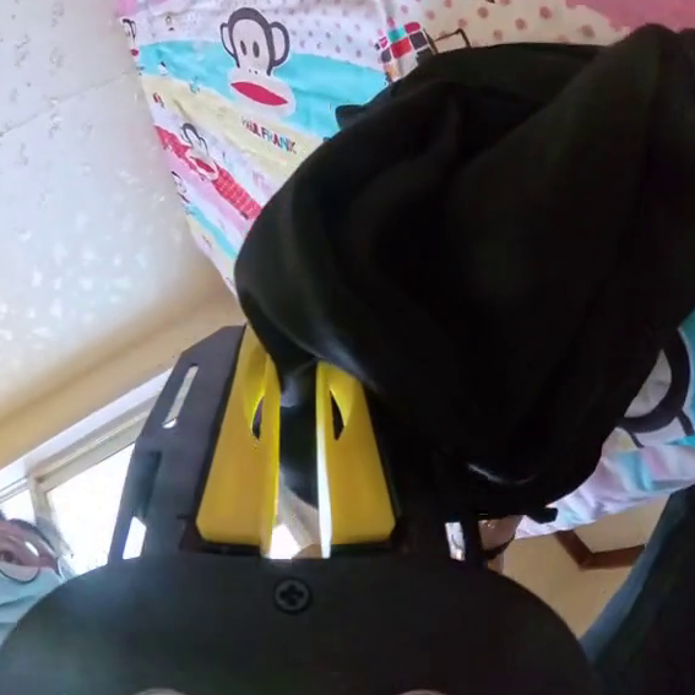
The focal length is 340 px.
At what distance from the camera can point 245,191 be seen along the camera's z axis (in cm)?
65.8

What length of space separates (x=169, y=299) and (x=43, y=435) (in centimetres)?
107.7

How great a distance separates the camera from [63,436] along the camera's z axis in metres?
1.408

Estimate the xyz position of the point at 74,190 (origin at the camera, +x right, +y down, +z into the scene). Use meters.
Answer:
(-1.037, -0.612, 0.953)

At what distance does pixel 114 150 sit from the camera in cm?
96.2

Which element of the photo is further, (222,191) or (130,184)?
(130,184)

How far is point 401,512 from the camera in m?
0.067

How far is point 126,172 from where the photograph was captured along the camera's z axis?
41.62 inches

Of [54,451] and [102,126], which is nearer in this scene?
[102,126]

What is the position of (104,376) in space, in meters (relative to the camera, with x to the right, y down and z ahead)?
(-1.320, 0.176, 1.560)

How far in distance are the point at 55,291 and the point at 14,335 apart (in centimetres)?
34.1

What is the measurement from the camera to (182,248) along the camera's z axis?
149.2 centimetres

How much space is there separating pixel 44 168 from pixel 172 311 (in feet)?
3.364

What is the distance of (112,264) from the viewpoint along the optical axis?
128.7cm

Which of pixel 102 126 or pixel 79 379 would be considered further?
pixel 79 379

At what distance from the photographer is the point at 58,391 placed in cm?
147.9

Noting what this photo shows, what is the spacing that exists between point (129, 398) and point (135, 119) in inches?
53.81

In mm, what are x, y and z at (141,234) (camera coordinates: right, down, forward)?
(-915, -510, 1296)

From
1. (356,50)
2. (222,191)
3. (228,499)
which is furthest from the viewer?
(222,191)

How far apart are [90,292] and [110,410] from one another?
0.652m

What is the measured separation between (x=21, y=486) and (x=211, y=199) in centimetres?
210.1

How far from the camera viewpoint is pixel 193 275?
164.9 centimetres

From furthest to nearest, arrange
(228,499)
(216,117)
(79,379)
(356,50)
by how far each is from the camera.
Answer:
(79,379) > (216,117) > (356,50) > (228,499)
